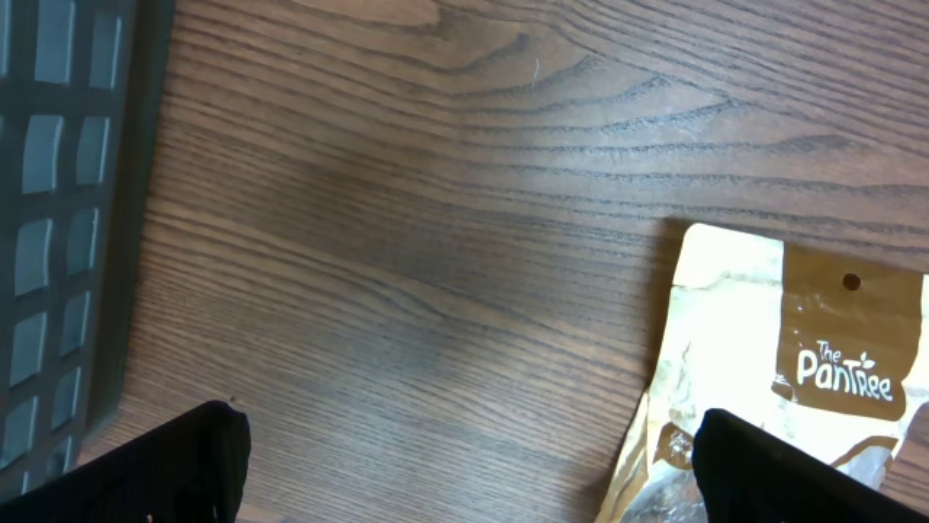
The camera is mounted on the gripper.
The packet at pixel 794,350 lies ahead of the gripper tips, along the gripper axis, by 8.5 centimetres.
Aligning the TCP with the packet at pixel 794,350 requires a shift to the right.
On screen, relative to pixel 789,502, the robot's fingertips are higher.
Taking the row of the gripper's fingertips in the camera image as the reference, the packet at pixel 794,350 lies above it.
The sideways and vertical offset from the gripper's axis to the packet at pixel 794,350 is 13.4 centimetres to the right and 4.4 centimetres down.
